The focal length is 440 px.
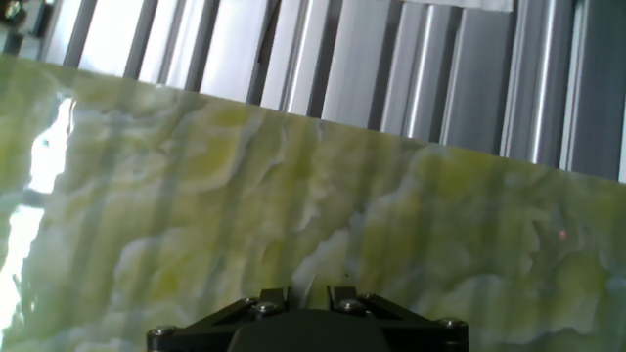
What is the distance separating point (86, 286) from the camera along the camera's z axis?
265 millimetres

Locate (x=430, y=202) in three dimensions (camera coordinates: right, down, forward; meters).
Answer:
(0.072, 0.019, 0.276)

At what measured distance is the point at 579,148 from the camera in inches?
11.21

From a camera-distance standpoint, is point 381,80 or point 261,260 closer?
point 261,260

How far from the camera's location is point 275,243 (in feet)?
0.887

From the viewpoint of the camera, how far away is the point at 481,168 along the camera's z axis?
279 mm

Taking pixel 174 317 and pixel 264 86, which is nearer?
pixel 174 317

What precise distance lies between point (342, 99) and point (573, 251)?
0.562 feet

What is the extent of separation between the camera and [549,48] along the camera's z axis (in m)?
0.294

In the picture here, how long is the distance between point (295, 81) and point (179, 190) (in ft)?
0.332

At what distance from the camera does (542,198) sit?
0.277m

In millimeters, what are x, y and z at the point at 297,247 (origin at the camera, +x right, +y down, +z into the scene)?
(-11, 47, 270)

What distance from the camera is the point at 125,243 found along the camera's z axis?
26.8 centimetres

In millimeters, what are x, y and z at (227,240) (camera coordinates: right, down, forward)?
(-54, 42, 270)

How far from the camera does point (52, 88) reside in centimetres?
28.2

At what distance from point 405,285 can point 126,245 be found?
170mm

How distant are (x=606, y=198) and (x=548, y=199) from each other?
0.037 metres

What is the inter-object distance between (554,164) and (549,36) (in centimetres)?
8.7

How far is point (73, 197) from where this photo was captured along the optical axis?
272 millimetres

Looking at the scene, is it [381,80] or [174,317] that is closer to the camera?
[174,317]

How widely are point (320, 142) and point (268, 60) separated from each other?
65mm
